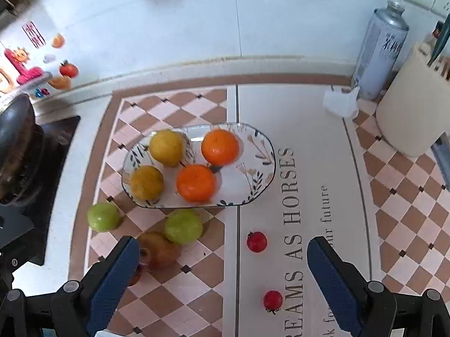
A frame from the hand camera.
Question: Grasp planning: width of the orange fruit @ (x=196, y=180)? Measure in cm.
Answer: 6.3 centimeters

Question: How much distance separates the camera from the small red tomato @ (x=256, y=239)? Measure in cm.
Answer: 33.9 centimeters

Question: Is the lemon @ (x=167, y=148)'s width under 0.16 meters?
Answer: Yes

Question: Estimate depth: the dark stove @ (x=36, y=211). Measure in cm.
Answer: 42.9 centimeters

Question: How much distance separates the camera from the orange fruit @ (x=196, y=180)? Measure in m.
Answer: 0.355 meters

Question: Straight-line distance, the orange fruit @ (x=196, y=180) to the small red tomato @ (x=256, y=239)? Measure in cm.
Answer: 12.9 centimeters

